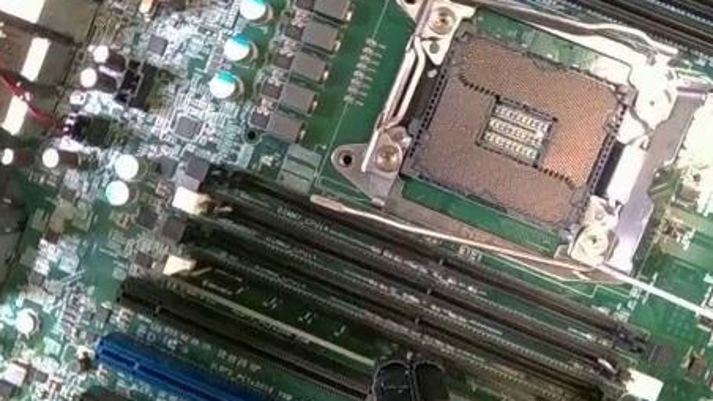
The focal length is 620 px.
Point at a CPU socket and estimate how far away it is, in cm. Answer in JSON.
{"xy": [522, 123], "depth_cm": 19.7}
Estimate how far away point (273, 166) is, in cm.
20.4
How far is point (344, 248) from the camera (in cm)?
20.0
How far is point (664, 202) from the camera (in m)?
0.194
